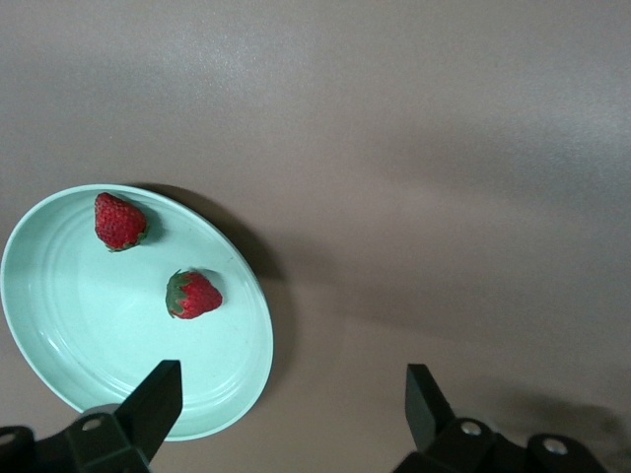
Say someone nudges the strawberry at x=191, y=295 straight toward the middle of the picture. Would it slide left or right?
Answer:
right
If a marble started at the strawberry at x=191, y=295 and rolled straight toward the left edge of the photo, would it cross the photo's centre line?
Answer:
no
